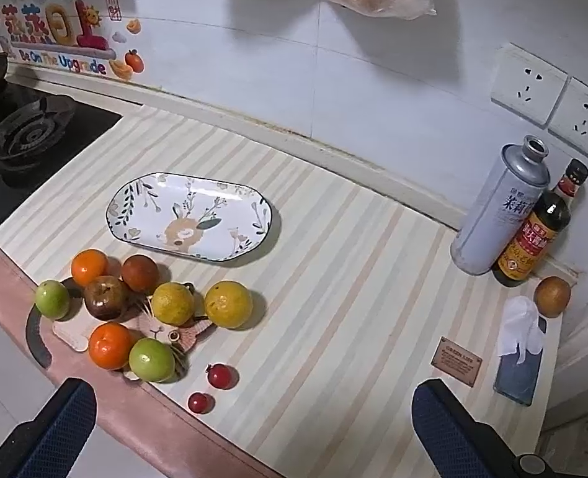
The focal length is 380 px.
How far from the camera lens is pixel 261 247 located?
1.954ft

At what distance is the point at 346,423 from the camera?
440 millimetres

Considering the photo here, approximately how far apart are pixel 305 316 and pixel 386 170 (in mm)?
301

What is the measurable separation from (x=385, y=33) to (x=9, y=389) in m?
1.618

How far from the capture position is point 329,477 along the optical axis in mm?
396

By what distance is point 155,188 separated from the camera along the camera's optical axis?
64.9 cm

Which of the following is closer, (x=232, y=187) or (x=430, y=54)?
(x=430, y=54)

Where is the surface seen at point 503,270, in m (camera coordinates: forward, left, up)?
(0.564, -0.347, -0.044)

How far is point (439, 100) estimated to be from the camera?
50.9 cm

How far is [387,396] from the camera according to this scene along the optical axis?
46.4 cm

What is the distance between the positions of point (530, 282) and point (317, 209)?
40.2 cm

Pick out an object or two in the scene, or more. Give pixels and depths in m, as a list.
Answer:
- dark sauce bottle (533,239): 0.490 m
- small brown tag (461,361): 0.497 m
- striped cloth (349,285): 0.562 m
- grey can (501,211): 0.478 m
- phone (520,372): 0.476 m

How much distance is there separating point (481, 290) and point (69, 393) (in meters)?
0.609

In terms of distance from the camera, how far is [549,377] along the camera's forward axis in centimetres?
48.3

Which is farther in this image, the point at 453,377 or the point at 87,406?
the point at 453,377

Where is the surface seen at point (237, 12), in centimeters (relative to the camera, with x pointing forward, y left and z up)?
(55.8, 8.4, 38.1)

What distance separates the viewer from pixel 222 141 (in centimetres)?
75.1

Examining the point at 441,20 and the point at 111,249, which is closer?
the point at 441,20
